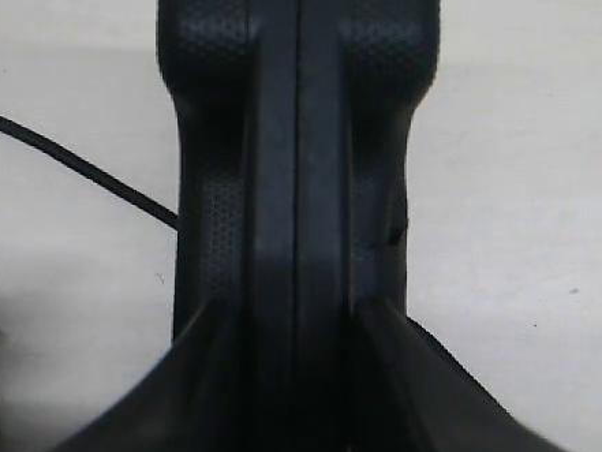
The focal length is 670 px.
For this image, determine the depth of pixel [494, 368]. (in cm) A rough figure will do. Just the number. 34
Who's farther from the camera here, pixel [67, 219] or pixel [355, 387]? pixel [67, 219]
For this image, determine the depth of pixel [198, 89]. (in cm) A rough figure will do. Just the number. 13
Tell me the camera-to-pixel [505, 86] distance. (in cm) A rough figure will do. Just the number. 37
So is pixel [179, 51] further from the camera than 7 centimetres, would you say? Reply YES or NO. YES
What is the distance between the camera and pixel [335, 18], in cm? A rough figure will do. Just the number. 13
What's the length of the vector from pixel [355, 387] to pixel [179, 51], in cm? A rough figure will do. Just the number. 7
